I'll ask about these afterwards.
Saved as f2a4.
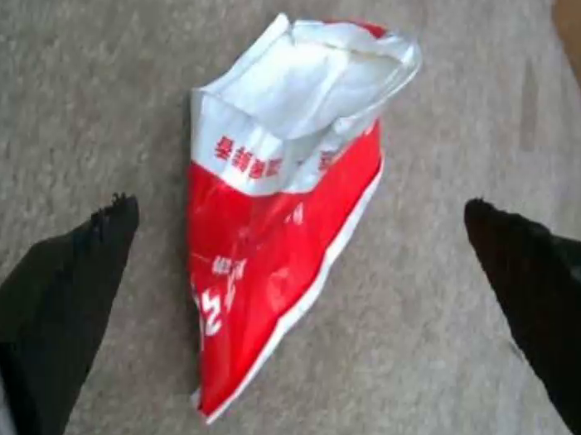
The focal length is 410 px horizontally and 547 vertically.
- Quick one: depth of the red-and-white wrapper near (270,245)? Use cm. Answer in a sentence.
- The camera's distance to the red-and-white wrapper near (270,245) comes out to 18.5 centimetres.
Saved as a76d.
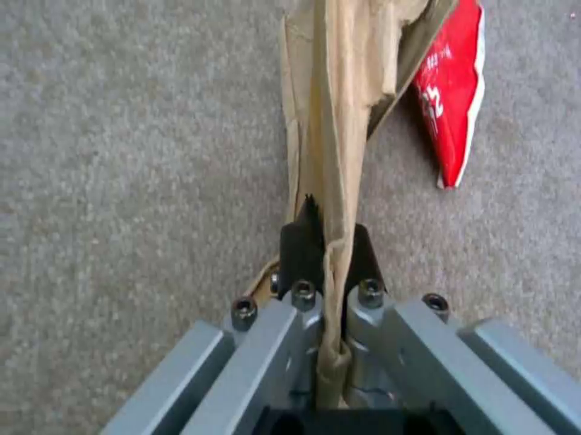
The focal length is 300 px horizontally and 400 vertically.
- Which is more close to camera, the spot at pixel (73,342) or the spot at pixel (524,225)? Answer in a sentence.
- Checking the spot at pixel (73,342) against the spot at pixel (524,225), the one with less depth is the spot at pixel (73,342).
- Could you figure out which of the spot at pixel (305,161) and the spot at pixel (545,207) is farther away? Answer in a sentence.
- Out of the spot at pixel (305,161) and the spot at pixel (545,207), the one further from the camera is the spot at pixel (545,207).
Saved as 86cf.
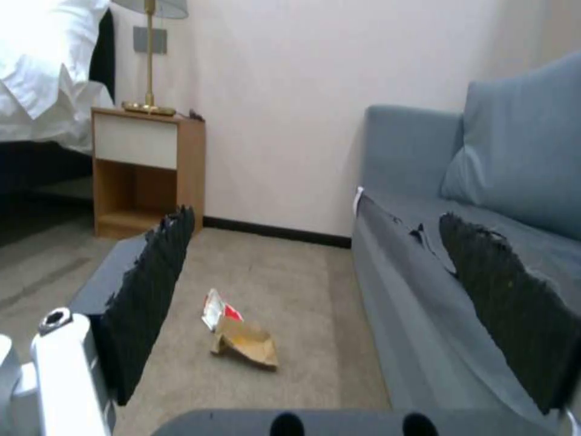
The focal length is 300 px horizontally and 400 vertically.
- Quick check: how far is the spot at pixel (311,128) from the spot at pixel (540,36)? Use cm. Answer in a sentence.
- The real-world distance between the spot at pixel (311,128) and the spot at pixel (540,36) is approximately 112.5 centimetres.
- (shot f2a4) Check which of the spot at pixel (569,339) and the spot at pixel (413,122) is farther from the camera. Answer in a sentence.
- Between the spot at pixel (569,339) and the spot at pixel (413,122), the more distant from the lens is the spot at pixel (413,122).
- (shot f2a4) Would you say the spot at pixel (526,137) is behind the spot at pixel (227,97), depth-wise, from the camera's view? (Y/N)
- Y
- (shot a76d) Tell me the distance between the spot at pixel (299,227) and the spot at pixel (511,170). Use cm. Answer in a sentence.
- As the crow flies, the spot at pixel (299,227) to the spot at pixel (511,170) is 20.0 centimetres.
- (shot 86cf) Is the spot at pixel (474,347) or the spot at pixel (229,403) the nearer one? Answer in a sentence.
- For the spot at pixel (474,347) versus the spot at pixel (229,403), closer to the camera is the spot at pixel (474,347).
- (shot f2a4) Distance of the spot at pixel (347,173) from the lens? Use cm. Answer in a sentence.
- The camera sees the spot at pixel (347,173) at a depth of 22.8 centimetres.
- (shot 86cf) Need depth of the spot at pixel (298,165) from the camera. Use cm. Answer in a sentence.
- The image puts the spot at pixel (298,165) at a depth of 156.8 centimetres.
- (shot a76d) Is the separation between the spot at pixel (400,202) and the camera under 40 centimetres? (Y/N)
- Y
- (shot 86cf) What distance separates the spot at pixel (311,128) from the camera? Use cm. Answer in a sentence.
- The image puts the spot at pixel (311,128) at a depth of 153.5 centimetres.
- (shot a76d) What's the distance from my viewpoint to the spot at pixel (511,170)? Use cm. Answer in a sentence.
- From the look of it, the spot at pixel (511,170) is 22.6 centimetres from the camera.
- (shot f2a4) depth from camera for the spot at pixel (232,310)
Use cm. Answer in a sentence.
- In camera coordinates, the spot at pixel (232,310) has a depth of 17.0 centimetres.
